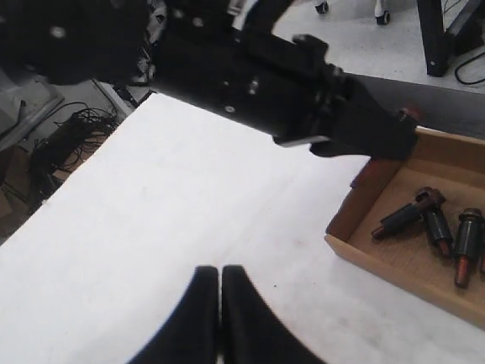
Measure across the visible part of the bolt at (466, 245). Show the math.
Physical size ≈ 7.5 cm
Endpoints: (461, 288), (472, 209)
Size in the image = √((472 - 461)² + (288 - 209)²) = 80 px
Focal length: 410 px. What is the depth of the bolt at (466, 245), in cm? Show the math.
Depth = focal length × physical size / size in the image = 410 × 7.5 / 80 = 38.4 cm
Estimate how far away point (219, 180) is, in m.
0.58
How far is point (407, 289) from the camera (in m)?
0.37
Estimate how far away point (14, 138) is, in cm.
282.9
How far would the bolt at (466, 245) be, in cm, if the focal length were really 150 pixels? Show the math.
Depth = focal length × physical size / size in the image = 150 × 7.5 / 80 = 14.1 cm
